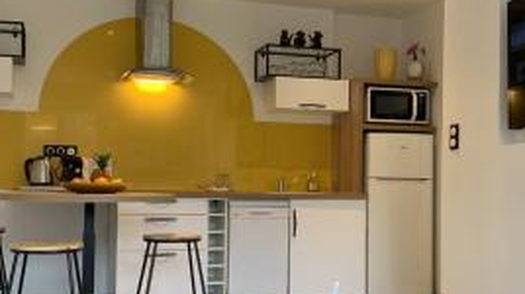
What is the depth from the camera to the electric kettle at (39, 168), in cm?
568.4
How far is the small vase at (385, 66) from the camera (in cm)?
655.5
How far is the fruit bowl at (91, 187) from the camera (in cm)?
389.5
